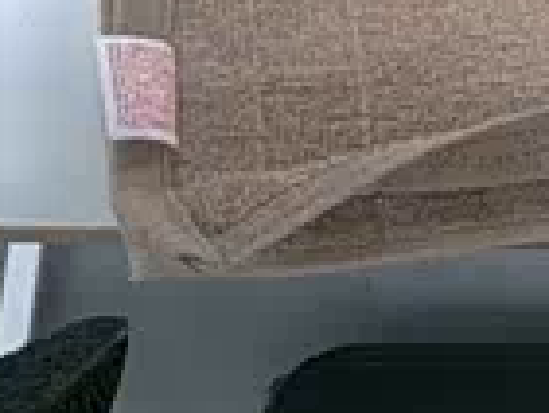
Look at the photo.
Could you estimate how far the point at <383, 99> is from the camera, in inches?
About 9.8 inches from the camera.

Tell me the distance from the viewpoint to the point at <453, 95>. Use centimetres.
I'd estimate 25.5 centimetres.

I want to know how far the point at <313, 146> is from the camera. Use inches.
9.6 inches or so.

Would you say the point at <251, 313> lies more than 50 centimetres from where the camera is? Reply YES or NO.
YES

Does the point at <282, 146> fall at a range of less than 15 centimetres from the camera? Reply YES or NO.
NO

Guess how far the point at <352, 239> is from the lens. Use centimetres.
Estimated at 24.1 centimetres.

